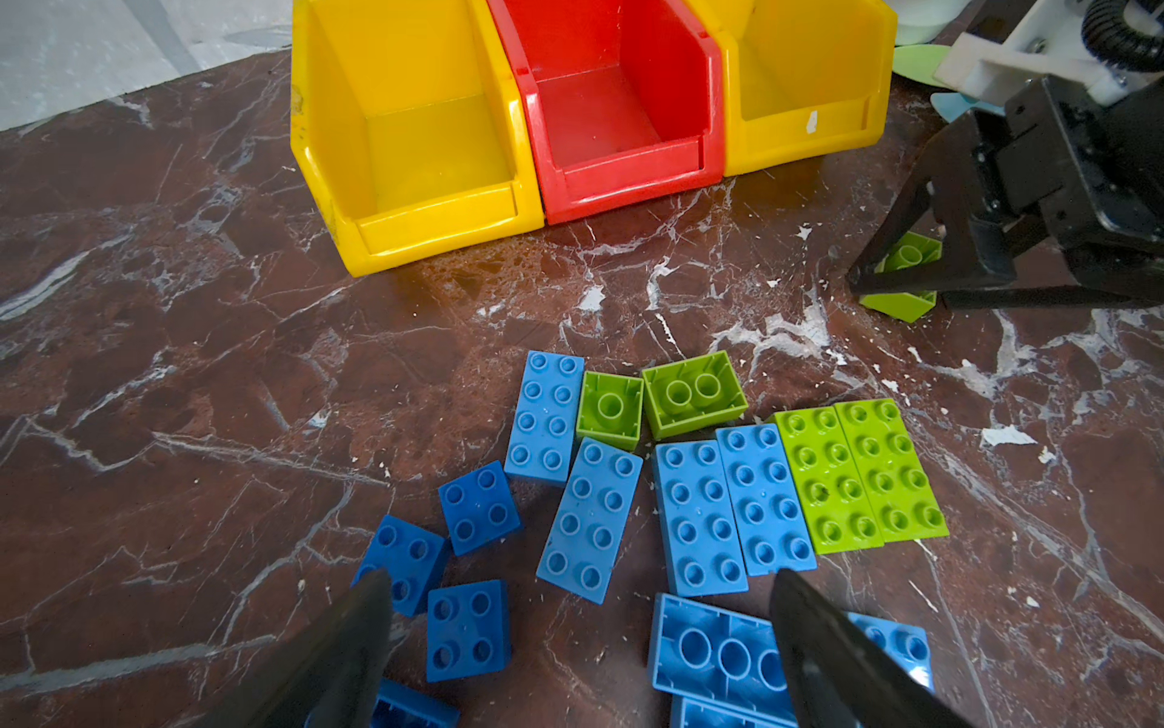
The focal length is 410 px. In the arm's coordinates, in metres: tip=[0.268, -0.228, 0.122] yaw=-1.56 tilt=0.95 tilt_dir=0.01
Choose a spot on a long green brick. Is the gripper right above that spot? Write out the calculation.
Long green brick: pixel (907, 511)
Spot straight below the gripper: (579, 596)
Error right in the picture ≈ 0.155 m
Error up in the picture ≈ 0.031 m
Picture right, in the arm's axes = (cos(yaw), sin(yaw)) = (cos(-1.56), sin(-1.56)) = (0.011, -1.000)
Picture up, in the arm's axes = (-sin(yaw), cos(yaw)) = (1.000, 0.011)
Move = error right · picture right + error up · picture up = 0.155 · (0.011, -1.000) + 0.031 · (1.000, 0.011) = (0.033, -0.155) m
Goal = tip + move = (0.268, -0.228) + (0.033, -0.155) = (0.301, -0.383) m
Length of the move = √(0.033² + (-0.155)²) = 0.158 m
Lined up (within 0.02 m)? 0.158 ≥ 0.02, so no
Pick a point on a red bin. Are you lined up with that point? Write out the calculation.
Red bin: pixel (616, 64)
Spot straight below the gripper: (579, 596)
Error right in the picture ≈ 0.037 m
Error up in the picture ≈ 0.382 m
Picture right, in the arm's axes = (cos(yaw), sin(yaw)) = (cos(-1.56), sin(-1.56)) = (0.011, -1.000)
Picture up, in the arm's axes = (-sin(yaw), cos(yaw)) = (1.000, 0.011)
Move = error right · picture right + error up · picture up = 0.037 · (0.011, -1.000) + 0.382 · (1.000, 0.011) = (0.382, -0.033) m
Goal = tip + move = (0.268, -0.228) + (0.382, -0.033) = (0.650, -0.261) m
Length of the move = √(0.382² + (-0.033)²) = 0.383 m
Lined up (within 0.02 m)? 0.383 ≥ 0.02, so no
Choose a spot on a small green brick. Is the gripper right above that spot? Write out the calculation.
Small green brick: pixel (834, 502)
Spot straight below the gripper: (579, 596)
Error right in the picture ≈ 0.122 m
Error up in the picture ≈ 0.036 m
Picture right, in the arm's axes = (cos(yaw), sin(yaw)) = (cos(-1.56), sin(-1.56)) = (0.011, -1.000)
Picture up, in the arm's axes = (-sin(yaw), cos(yaw)) = (1.000, 0.011)
Move = error right · picture right + error up · picture up = 0.122 · (0.011, -1.000) + 0.036 · (1.000, 0.011) = (0.037, -0.122) m
Goal = tip + move = (0.268, -0.228) + (0.037, -0.122) = (0.305, -0.350) m
Length of the move = √(0.037² + (-0.122)²) = 0.127 m
Lined up (within 0.02 m)? 0.127 ≥ 0.02, so no
